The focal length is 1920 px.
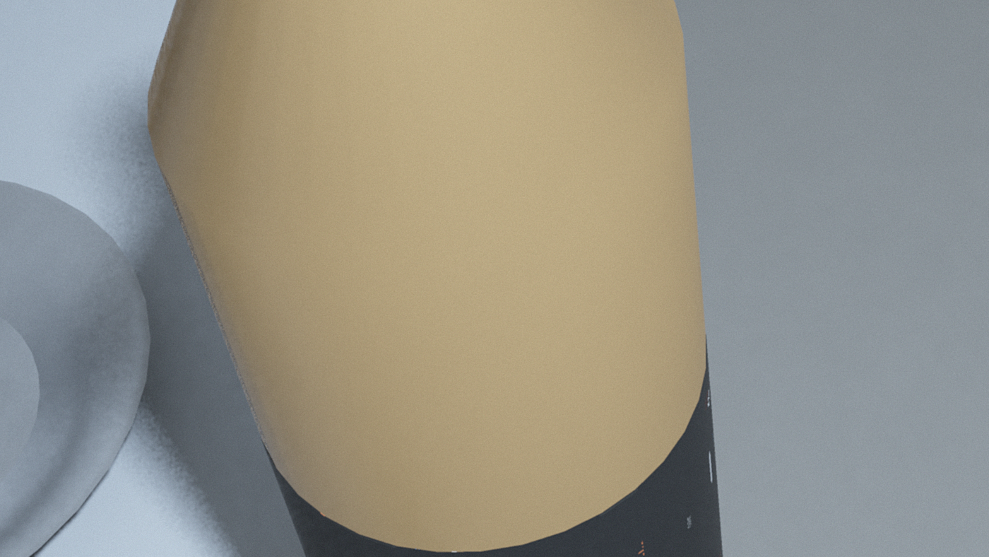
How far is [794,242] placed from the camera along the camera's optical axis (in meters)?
1.497

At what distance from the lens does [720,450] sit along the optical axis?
4.524 feet

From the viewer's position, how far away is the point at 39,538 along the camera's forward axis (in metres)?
0.523

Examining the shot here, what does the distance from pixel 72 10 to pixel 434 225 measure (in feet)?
1.485

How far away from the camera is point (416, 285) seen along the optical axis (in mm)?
286

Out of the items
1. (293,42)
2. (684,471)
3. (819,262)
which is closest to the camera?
(293,42)

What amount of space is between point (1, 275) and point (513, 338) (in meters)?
0.345

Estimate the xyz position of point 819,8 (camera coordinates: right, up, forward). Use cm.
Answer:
(28.2, 23.4, 166.7)

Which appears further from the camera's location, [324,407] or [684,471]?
[684,471]

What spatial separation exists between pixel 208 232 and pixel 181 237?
12.80 inches

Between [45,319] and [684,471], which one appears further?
[45,319]

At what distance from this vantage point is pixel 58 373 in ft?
1.893

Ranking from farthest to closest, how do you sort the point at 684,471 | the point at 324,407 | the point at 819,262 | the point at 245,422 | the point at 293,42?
the point at 819,262 → the point at 245,422 → the point at 684,471 → the point at 324,407 → the point at 293,42

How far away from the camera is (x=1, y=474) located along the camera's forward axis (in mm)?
559

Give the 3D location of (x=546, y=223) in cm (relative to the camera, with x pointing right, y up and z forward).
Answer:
(0.8, 0.8, 28.4)

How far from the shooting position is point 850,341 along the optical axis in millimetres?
1428

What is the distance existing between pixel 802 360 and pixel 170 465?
3.026 ft

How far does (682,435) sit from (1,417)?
28.7 centimetres

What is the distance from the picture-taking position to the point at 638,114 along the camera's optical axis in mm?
291

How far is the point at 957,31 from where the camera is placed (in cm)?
162.6

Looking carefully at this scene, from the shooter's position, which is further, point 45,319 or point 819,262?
point 819,262

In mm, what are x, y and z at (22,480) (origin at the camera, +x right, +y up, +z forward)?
(-136, -58, 552)

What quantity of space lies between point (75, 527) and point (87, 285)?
80 mm
